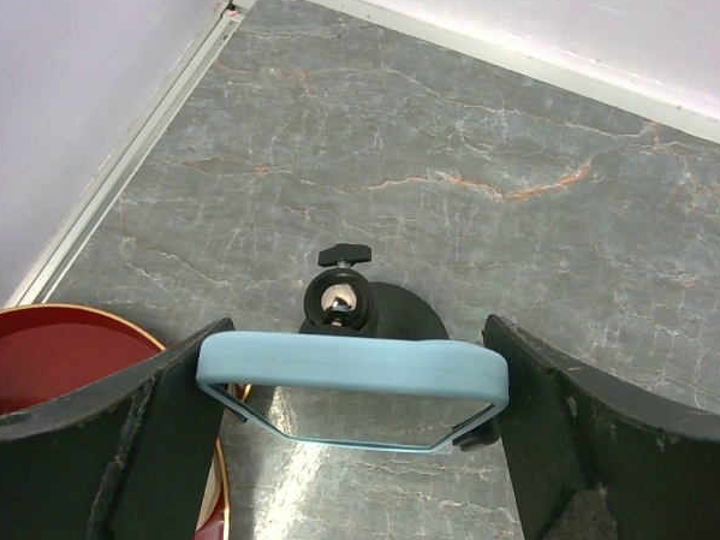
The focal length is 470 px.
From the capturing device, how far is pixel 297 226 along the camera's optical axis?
37.7 cm

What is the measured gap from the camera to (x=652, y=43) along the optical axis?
0.355 metres

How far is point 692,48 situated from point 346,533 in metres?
0.424

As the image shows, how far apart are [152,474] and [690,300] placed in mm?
365

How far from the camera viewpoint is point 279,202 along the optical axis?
385mm

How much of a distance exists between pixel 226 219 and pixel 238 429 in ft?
0.539

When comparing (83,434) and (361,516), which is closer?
(83,434)

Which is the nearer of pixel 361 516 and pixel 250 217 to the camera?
pixel 361 516

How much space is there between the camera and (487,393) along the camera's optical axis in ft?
0.336

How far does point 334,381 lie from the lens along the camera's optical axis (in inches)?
4.00

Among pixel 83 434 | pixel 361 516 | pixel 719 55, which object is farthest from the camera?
pixel 719 55

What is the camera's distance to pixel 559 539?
0.311ft

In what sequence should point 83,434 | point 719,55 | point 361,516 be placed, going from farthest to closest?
1. point 719,55
2. point 361,516
3. point 83,434

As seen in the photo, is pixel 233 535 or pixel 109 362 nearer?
pixel 233 535

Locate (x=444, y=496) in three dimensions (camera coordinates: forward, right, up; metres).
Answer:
(0.307, 0.055, -0.149)

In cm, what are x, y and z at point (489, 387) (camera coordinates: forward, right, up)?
(10.3, 2.8, -2.6)

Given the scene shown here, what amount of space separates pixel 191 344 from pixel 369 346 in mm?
46

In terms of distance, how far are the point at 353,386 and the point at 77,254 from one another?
0.375 meters

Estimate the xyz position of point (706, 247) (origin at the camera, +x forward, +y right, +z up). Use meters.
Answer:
(0.341, 0.255, 0.017)

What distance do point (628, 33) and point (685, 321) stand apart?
8.72 inches

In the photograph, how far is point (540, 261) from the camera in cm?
34.9

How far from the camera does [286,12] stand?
0.446 meters

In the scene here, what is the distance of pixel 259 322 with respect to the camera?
1.167ft
